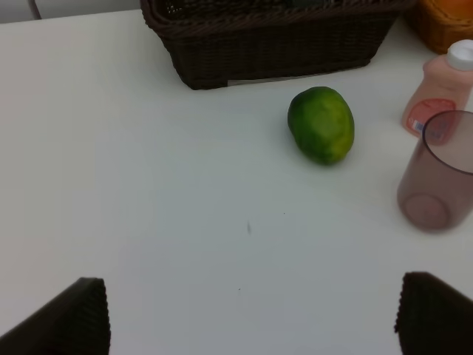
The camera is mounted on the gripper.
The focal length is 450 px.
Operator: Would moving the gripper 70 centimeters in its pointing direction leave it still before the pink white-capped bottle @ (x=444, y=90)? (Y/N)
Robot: N
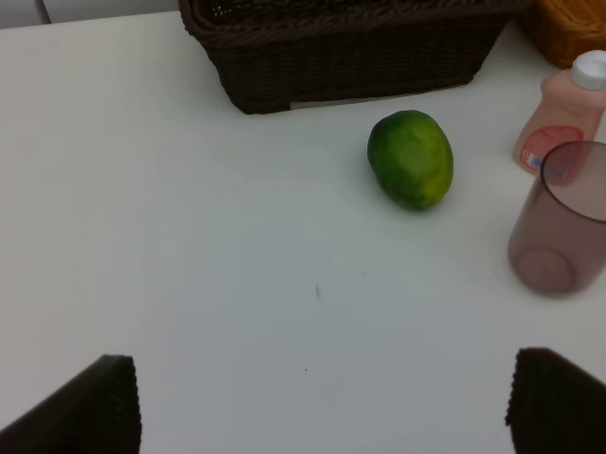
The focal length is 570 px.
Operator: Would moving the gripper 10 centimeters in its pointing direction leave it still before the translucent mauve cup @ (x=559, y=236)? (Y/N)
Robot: Y
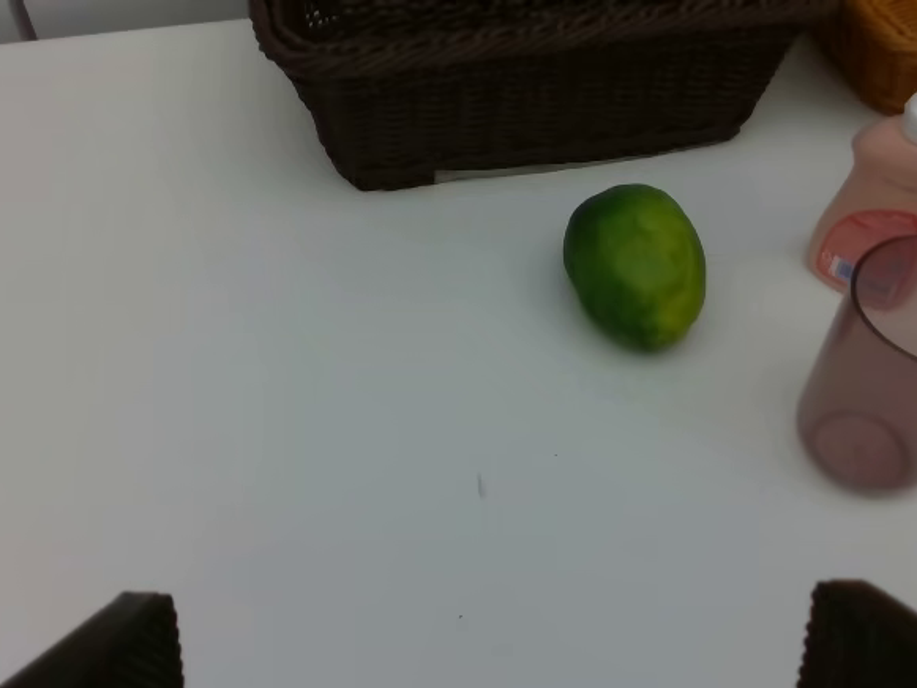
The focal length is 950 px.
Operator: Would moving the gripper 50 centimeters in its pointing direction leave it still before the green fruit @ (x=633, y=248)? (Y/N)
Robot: N
